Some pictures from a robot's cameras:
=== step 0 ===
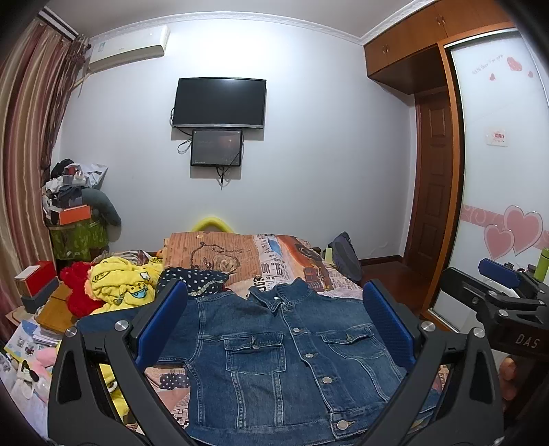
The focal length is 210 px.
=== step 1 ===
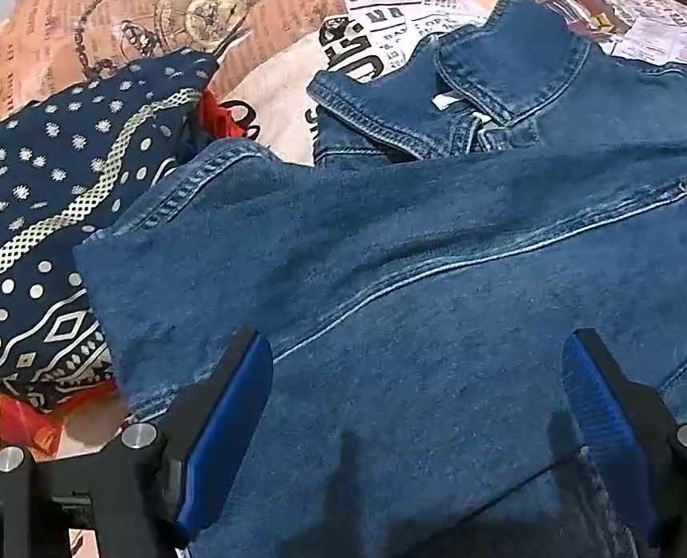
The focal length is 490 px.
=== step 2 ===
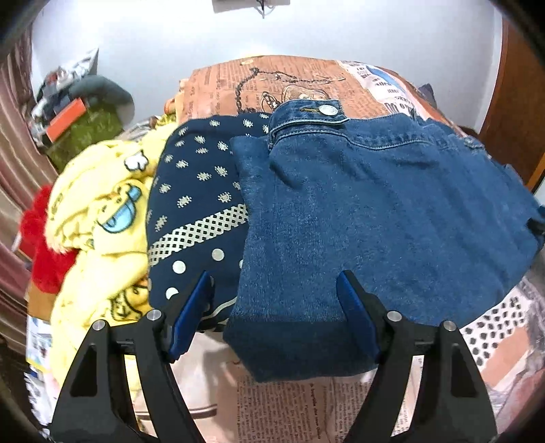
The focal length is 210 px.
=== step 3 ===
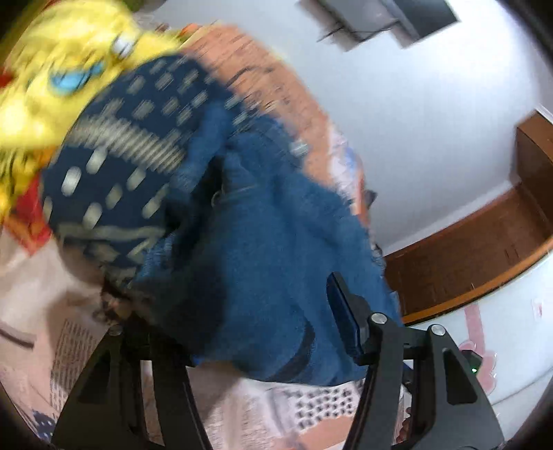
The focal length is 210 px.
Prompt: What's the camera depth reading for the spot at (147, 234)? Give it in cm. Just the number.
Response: 11

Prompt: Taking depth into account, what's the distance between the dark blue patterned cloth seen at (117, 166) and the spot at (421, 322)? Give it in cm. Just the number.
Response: 150

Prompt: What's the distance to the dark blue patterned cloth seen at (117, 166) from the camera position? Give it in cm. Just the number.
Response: 9

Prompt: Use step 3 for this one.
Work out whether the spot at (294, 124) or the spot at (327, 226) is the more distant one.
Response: spot at (294, 124)

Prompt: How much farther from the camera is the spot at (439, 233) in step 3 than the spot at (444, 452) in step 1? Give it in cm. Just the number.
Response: 155

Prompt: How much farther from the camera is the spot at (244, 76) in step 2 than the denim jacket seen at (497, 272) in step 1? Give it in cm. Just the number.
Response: 14

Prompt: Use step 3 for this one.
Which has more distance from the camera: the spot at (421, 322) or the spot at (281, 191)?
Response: spot at (421, 322)

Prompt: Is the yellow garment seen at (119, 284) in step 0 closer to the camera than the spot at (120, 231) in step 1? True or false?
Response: False.

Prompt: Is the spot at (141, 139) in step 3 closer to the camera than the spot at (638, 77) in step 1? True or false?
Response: True.

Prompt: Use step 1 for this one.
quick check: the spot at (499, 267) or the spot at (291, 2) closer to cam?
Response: spot at (499, 267)

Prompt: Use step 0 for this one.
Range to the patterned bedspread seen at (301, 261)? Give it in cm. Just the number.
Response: 93

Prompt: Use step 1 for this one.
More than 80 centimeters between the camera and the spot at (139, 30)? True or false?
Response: False.

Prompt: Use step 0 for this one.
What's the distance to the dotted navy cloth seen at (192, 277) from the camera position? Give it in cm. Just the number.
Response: 58

